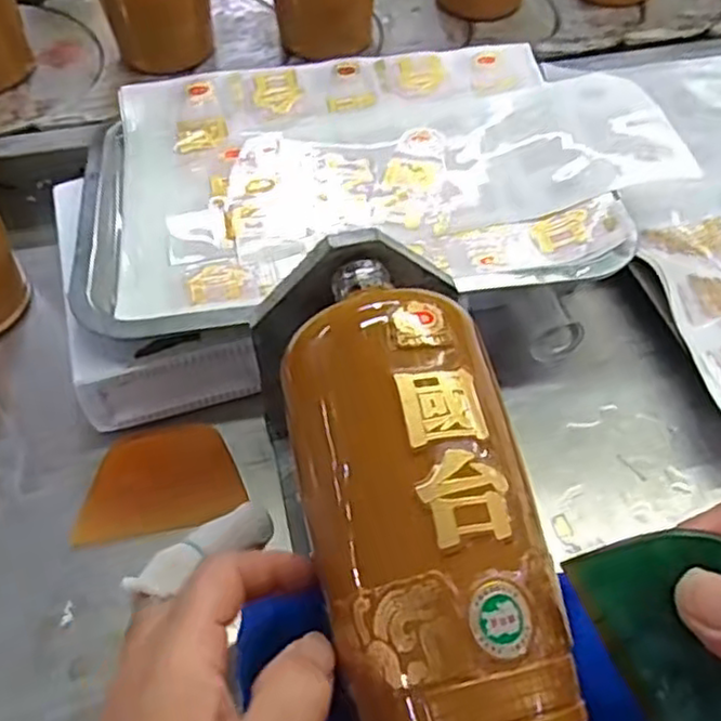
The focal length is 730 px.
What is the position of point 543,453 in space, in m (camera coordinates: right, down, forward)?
(0.099, 0.050, 0.396)

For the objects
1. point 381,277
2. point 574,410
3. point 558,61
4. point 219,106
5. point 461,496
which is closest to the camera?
point 461,496

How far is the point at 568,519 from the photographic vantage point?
1.214ft

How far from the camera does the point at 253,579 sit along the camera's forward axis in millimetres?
258

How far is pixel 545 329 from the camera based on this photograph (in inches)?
16.19

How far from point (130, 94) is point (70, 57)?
0.153 meters

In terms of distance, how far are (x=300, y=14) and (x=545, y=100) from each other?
0.685 feet

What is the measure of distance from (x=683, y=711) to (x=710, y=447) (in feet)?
0.636

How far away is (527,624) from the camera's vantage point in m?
0.231

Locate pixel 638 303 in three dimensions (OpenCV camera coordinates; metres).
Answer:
(0.173, -0.035, 0.456)

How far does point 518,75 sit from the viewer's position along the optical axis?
19.36 inches

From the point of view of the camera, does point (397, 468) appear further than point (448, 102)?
No

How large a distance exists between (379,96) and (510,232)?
14.2cm

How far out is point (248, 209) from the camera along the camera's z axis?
436mm

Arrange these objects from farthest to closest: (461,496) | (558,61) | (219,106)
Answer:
(558,61) > (219,106) > (461,496)

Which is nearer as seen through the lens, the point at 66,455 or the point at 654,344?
the point at 66,455

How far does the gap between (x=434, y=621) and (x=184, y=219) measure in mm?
290

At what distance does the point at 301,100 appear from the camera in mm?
484

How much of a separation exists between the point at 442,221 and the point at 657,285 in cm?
13.3

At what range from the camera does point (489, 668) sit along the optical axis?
22.2 cm

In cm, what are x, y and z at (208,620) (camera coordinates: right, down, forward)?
(-4.9, 8.3, 23.4)

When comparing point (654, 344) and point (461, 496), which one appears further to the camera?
point (654, 344)

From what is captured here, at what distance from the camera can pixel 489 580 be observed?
0.231 m
